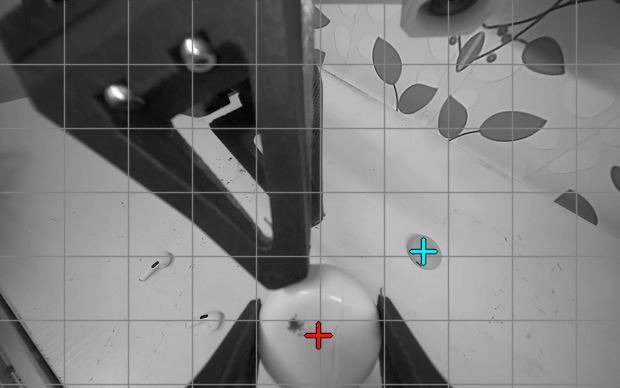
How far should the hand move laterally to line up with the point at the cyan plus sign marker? Right 6.3 inches.
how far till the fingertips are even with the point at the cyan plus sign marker 7.3 inches.
